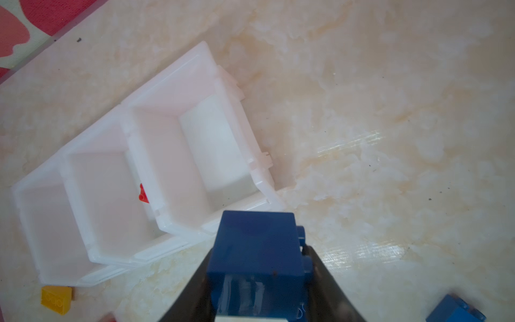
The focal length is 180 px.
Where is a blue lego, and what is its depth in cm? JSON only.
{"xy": [260, 271], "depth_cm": 6.9}
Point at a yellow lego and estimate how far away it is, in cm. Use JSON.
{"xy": [56, 295], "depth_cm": 34.1}
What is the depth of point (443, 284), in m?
0.20
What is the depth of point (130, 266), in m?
0.26
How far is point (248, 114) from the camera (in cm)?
24.8
